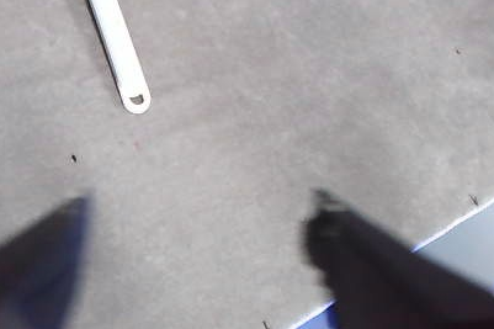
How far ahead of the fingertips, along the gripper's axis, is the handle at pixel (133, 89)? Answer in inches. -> about 9.8 in
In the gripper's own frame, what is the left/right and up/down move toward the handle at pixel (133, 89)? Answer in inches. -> left by 1.9 in, down by 2.3 in
